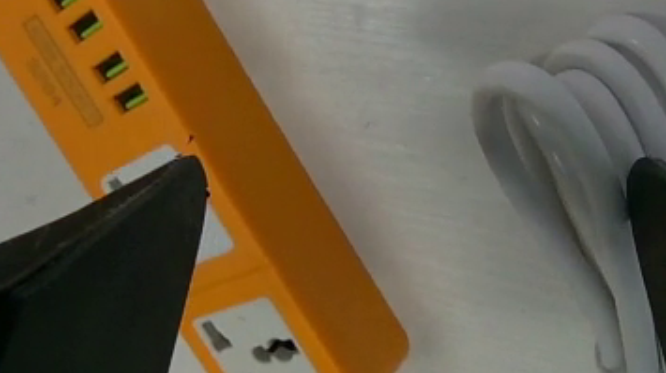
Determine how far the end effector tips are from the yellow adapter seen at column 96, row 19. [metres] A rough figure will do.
0.10

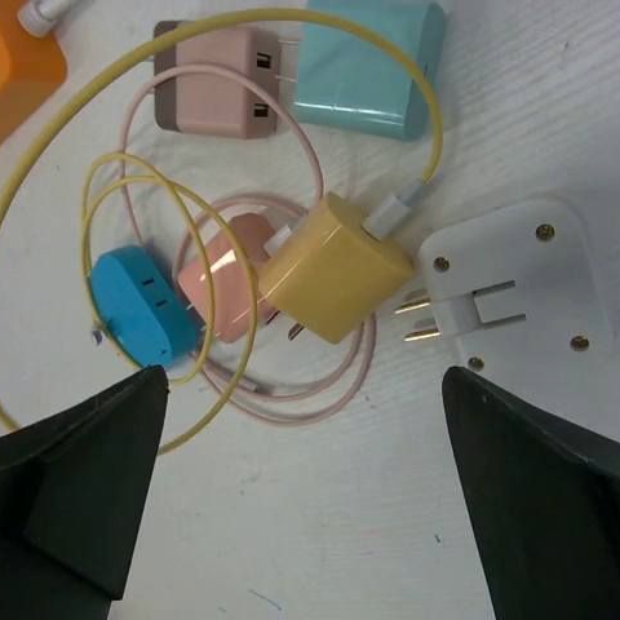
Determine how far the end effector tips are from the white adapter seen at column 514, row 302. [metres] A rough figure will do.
0.08

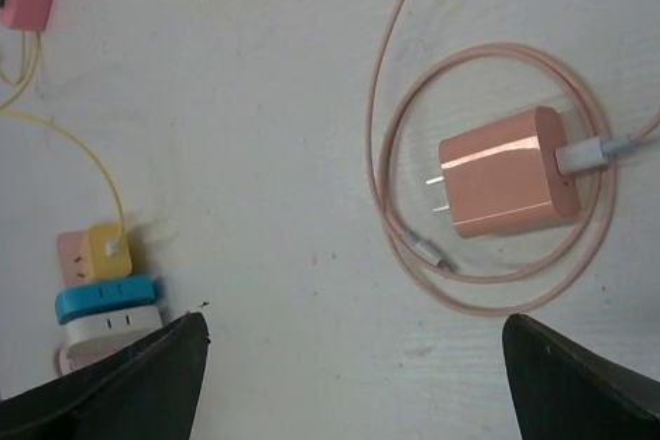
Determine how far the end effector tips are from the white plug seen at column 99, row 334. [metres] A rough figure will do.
0.29

